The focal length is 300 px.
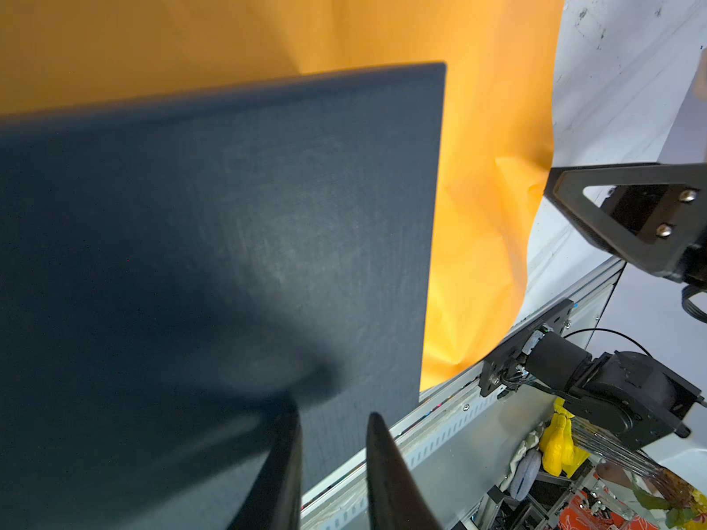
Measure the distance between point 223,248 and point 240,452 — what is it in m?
0.060

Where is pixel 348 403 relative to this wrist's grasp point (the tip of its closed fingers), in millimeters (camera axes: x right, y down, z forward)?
(4, -3, 13)

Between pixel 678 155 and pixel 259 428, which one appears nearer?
pixel 259 428

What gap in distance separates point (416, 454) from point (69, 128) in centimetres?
42.5

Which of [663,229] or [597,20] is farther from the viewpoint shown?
[597,20]

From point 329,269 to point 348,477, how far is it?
0.296 metres

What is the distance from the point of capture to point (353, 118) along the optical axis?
6.5 cm

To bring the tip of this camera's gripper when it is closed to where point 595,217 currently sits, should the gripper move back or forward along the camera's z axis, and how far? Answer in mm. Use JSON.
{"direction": "forward", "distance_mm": 111}

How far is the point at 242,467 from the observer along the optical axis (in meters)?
0.088

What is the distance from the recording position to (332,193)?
2.75 inches

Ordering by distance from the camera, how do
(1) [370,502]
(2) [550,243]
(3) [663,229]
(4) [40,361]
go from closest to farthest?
(4) [40,361] < (1) [370,502] < (3) [663,229] < (2) [550,243]

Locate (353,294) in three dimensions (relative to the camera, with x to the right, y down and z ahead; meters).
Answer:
(0.000, 0.008, 0.088)

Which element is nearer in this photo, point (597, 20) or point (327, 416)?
point (327, 416)

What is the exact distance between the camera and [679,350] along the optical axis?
22.32 inches

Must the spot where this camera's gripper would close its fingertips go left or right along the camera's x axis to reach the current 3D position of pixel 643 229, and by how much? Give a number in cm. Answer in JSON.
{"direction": "right", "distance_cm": 19.5}

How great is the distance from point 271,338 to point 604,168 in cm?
23.4

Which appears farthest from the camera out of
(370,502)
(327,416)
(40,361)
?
(327,416)

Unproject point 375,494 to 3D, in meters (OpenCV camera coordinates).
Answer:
(0.005, 0.051, 0.071)

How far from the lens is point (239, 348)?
7.2cm

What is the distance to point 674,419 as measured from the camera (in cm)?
31.5

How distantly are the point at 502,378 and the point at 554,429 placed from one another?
0.409 meters

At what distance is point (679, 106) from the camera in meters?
0.417

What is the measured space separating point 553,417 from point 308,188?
0.836 meters

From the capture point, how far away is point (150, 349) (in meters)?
0.060

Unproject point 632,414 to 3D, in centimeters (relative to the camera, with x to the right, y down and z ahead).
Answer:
(28.9, 14.5, 32.8)

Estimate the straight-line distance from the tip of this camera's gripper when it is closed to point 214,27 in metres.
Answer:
0.136

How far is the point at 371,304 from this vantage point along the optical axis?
0.094 meters
